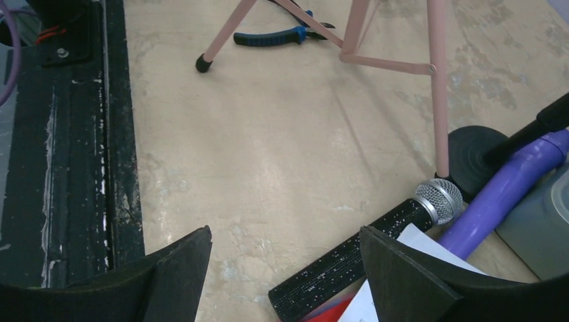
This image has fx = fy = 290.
### In a selfie-style mirrored version of this photo, is the purple microphone @ 542,155 on the right side? Format: JSON
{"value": "no"}

### Should a rope on the purple microphone @ 542,155 be pulled leftwards to centre it in the frame? Format: JSON
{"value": "yes"}

